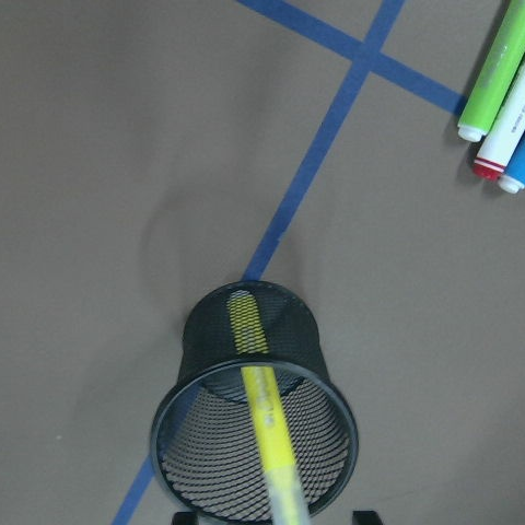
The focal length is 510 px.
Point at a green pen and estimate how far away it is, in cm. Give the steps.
Position in the image: (516, 43)
Edge pixels: (486, 61), (514, 73)
Apparent span = √((514 − 486)² + (73 − 61)²) = 30 px
True span ≈ 1.5 cm
Depth = focal length × true span ÷ apparent span = 510 × 1.5 ÷ 30 = 25.5 cm
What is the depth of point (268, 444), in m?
0.23
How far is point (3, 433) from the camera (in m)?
0.33
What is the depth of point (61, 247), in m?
0.29
